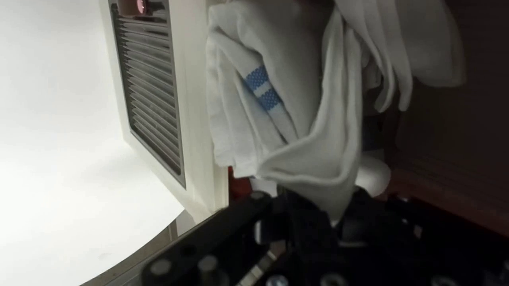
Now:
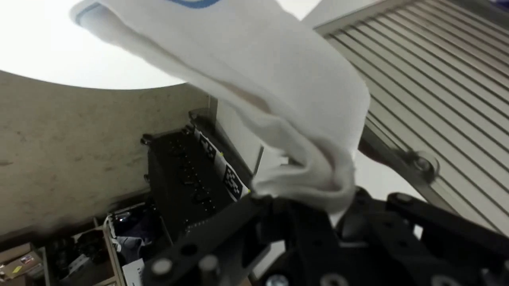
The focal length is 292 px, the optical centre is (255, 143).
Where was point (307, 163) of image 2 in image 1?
moved
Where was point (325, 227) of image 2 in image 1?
on the gripper
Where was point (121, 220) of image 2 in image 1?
out of view
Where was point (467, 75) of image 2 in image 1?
out of view
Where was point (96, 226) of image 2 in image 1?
out of view
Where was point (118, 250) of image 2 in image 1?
out of view
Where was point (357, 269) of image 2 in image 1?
on the gripper
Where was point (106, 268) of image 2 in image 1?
out of view
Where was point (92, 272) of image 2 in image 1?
out of view
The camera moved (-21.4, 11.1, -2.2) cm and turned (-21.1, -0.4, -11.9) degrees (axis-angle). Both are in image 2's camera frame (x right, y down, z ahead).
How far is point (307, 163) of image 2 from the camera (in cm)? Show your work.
Same point in image 1: it moved, so can't triangulate
Depth by eye: about 12.7 cm
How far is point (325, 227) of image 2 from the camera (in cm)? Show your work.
Same point in image 1: it moves with the camera, so can't triangulate
Depth by eye: about 9.5 cm
